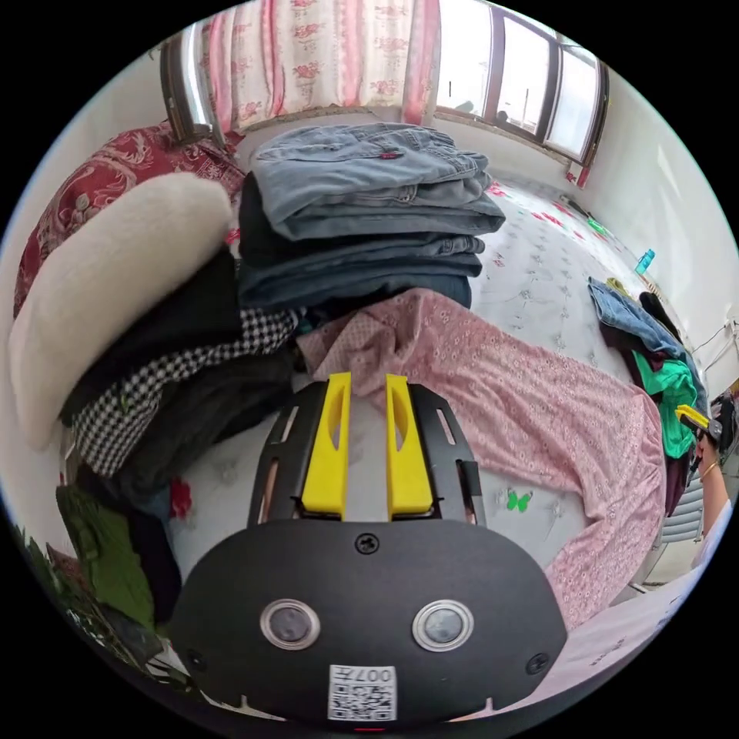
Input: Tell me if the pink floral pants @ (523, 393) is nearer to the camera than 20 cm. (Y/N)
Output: N
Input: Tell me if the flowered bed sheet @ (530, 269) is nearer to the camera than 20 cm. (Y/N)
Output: N
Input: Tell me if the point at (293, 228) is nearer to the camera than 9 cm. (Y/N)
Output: N
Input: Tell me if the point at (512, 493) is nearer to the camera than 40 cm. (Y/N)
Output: Y
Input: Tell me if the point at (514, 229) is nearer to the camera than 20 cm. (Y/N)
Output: N
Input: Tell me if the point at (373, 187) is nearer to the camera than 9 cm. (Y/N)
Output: N
